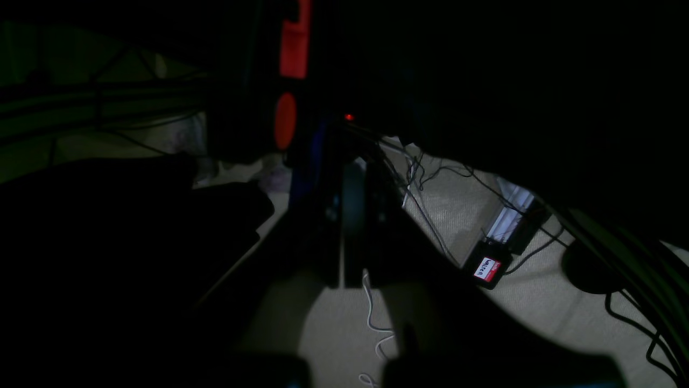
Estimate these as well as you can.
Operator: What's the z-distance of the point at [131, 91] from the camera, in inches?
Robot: The camera is 18.3 inches from the point at [131, 91].
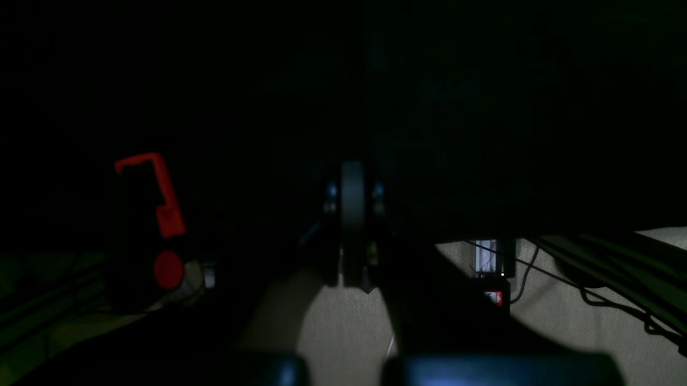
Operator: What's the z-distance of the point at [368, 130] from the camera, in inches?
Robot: The camera is 6.9 inches from the point at [368, 130].
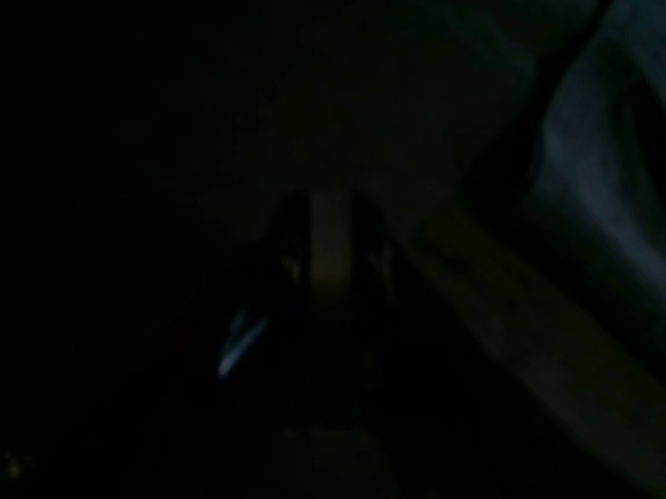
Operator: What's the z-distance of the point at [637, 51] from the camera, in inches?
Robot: The camera is 10.8 inches from the point at [637, 51].
